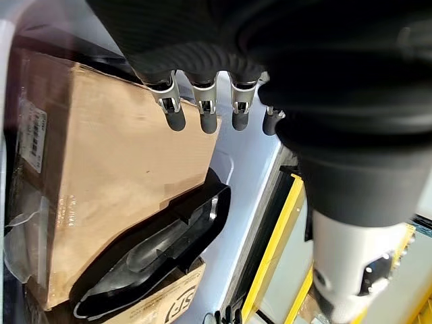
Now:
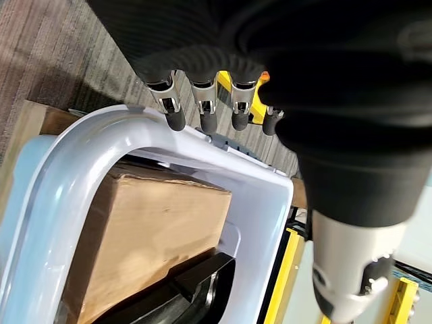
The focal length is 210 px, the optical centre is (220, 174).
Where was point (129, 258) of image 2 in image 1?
[105, 163]
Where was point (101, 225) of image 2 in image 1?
[65, 121]
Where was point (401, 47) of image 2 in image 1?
on the gripper
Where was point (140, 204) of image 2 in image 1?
[106, 105]
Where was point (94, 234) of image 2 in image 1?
[60, 131]
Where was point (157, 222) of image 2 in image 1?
[132, 130]
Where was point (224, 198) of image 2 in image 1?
hidden
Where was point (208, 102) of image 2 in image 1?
on the gripper
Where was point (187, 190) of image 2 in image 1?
hidden
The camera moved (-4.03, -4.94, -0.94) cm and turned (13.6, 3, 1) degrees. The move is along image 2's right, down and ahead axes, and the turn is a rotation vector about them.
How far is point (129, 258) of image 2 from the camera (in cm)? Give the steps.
Same point in image 1: (105, 163)
Lens distortion: small
Without the rotation = (105, 163) rotated by (-13.6, -3, -1) degrees = (88, 216)
Disparity in y = 216 - 258 = -42 px
Pixels from centre = 216 - 174 = 42 px
Depth = (focal length × move down - pixels from centre × move ahead) / disparity = (210 × (-4.94) - 42 × (-0.94)) / (-42) = (-1037.4 - (-39.48)) / (-42) = -997.92 / (-42) = 23.8 cm
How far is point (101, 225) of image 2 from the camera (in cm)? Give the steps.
Same point in image 1: (65, 121)
Lens distortion: small
Without the rotation = (65, 121) rotated by (-13.6, -3, -1) degrees = (52, 174)
Disparity in y = 174 - 225 = -51 px
Pixels from centre = 174 - 174 = 0 px
Depth = (focal length × move down - pixels from centre × move ahead) / disparity = (210 × (-4.94) - 0 × (-0.94)) / (-51) = (-1037.4 - 0) / (-51) = -1037.4 / (-51) = 20.3 cm
